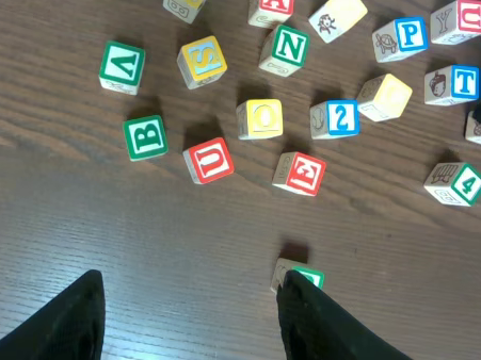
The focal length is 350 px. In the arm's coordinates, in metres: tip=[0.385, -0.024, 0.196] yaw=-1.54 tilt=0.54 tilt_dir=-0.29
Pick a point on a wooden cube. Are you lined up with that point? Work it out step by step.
Wooden cube: pixel (455, 183)
Spot straight below the gripper: (143, 220)
Error right in the picture ~ 0.278 m
Error up in the picture ~ 0.033 m
Picture right, in the arm's axes = (cos(yaw), sin(yaw)) = (cos(-1.54), sin(-1.54)) = (0.031, -1.000)
Picture up, in the arm's axes = (-sin(yaw), cos(yaw)) = (1.000, 0.031)
Move = error right * picture right + error up * picture up = 0.278 * (0.031, -1.000) + 0.033 * (1.000, 0.031) = (0.042, -0.277) m
Target = tip + move = (0.385, -0.024) + (0.042, -0.277) = (0.427, -0.301) m
Distance to move = sqrt(0.042**2 + (-0.277)**2) = 0.280 m
Lined up (within 0.02 m)? 0.280 >= 0.02, so no
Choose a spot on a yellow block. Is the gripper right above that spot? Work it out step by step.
Yellow block: pixel (347, 6)
Spot straight below the gripper: (143, 220)
Error right in the picture ~ 0.169 m
Error up in the picture ~ 0.185 m
Picture right, in the arm's axes = (cos(yaw), sin(yaw)) = (cos(-1.54), sin(-1.54)) = (0.031, -1.000)
Picture up, in the arm's axes = (-sin(yaw), cos(yaw)) = (1.000, 0.031)
Move = error right * picture right + error up * picture up = 0.169 * (0.031, -1.000) + 0.185 * (1.000, 0.031) = (0.190, -0.163) m
Target = tip + move = (0.385, -0.024) + (0.190, -0.163) = (0.575, -0.187) m
Distance to move = sqrt(0.190**2 + (-0.163)**2) = 0.250 m
Lined up (within 0.02 m)? 0.250 >= 0.02, so no
